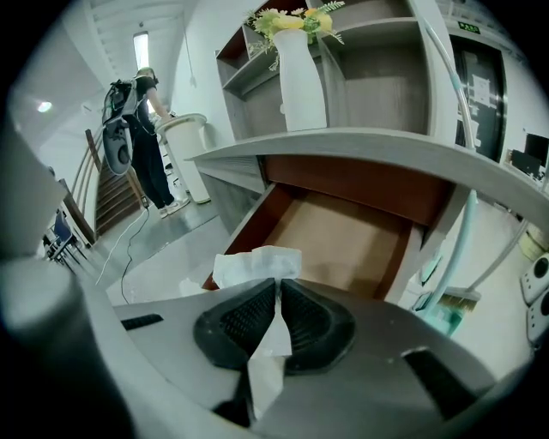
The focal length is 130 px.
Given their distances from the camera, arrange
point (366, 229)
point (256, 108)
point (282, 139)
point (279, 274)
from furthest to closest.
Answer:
point (256, 108) → point (366, 229) → point (279, 274) → point (282, 139)

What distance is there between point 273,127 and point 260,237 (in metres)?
0.63

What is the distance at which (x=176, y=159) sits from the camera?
90.6 cm

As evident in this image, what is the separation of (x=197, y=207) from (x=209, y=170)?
88.5 centimetres

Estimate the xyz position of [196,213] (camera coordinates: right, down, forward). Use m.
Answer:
(-0.690, -0.033, 1.018)

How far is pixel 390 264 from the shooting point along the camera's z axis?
11.2cm

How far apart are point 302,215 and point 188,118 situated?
1228 mm

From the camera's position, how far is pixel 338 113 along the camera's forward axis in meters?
0.30

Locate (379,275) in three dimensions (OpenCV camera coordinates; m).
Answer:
(0.115, 0.066, 0.115)

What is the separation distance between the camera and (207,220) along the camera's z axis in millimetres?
881

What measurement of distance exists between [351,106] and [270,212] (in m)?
0.44

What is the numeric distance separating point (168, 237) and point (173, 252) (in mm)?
174

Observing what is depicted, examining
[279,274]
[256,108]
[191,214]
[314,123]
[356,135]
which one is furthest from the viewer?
[191,214]

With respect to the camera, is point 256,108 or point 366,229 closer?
point 366,229

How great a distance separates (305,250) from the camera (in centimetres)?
17.6

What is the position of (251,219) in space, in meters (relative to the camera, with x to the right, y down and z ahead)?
(-0.035, 0.003, 0.183)

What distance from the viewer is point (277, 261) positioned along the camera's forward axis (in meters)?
0.11

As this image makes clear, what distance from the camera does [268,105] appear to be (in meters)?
0.54

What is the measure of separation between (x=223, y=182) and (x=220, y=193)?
0.235 ft

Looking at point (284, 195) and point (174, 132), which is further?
point (174, 132)

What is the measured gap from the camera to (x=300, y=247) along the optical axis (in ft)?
0.60

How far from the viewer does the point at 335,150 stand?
52mm

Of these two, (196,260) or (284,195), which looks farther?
(196,260)
